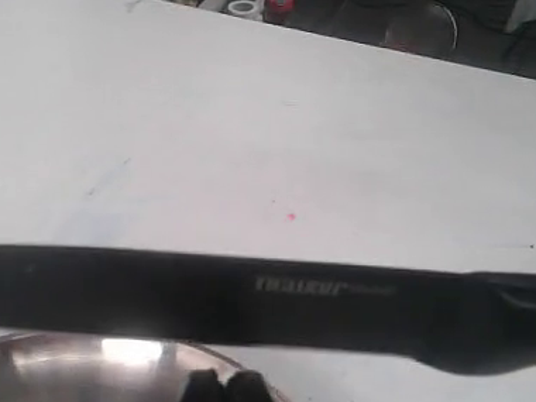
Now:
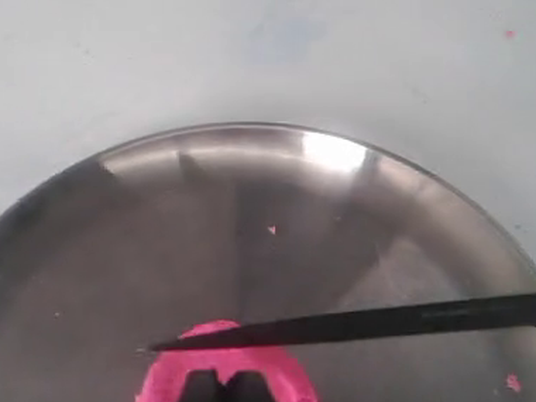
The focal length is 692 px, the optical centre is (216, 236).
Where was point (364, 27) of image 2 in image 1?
[157, 214]
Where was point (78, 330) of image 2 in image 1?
out of view
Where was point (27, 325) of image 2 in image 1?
out of view
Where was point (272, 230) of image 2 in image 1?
out of view
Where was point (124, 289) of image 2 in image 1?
out of view
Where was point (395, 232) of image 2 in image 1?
out of view
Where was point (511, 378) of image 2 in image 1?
out of view
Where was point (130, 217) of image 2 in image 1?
out of view
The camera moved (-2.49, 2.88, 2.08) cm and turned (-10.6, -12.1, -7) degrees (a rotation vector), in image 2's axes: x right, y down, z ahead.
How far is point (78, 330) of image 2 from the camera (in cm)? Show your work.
Match in image 1: out of view, so can't triangulate
Depth ≈ 29.3 cm
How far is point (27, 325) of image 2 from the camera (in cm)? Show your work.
Match in image 1: out of view, so can't triangulate
Depth ≈ 29.7 cm
